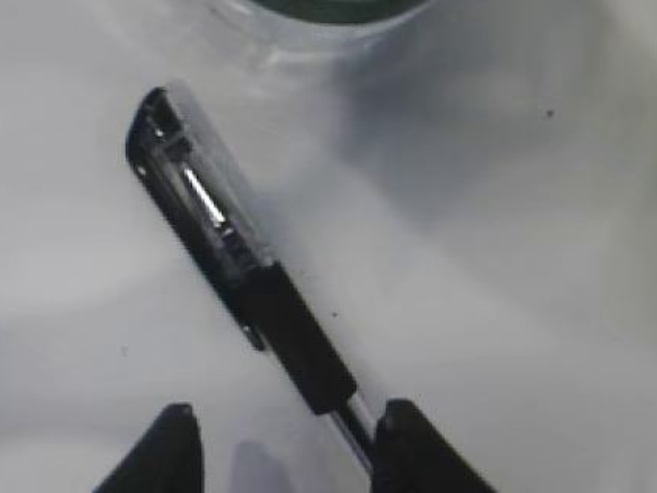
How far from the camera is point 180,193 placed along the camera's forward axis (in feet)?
0.459

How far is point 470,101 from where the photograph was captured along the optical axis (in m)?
0.162

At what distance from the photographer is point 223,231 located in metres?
0.141

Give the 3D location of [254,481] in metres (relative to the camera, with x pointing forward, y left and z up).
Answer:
(0.149, 0.015, -0.046)

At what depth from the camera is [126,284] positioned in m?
0.143

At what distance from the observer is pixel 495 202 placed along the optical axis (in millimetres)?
163

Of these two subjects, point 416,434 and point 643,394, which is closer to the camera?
point 416,434

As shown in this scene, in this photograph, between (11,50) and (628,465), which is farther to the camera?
(628,465)

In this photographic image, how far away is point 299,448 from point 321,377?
0.056 ft

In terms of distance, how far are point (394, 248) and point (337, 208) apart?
0.015 metres

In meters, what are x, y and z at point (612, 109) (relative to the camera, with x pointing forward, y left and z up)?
(0.170, -0.062, 0.030)

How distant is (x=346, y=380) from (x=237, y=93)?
0.060 metres

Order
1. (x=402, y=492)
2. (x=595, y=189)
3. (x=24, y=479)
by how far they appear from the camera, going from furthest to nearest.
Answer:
1. (x=595, y=189)
2. (x=24, y=479)
3. (x=402, y=492)

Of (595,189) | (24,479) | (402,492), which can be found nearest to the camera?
(402,492)

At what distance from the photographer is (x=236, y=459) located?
0.148 meters

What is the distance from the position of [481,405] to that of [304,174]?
2.42 inches

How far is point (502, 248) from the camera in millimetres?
163

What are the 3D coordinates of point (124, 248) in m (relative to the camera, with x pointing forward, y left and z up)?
(0.143, 0.039, 0.000)

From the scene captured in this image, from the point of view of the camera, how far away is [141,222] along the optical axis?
0.473ft

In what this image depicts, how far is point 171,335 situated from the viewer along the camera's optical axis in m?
0.145

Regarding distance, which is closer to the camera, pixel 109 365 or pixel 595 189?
pixel 109 365

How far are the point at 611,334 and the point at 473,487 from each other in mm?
92

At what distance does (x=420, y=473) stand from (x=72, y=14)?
104 millimetres
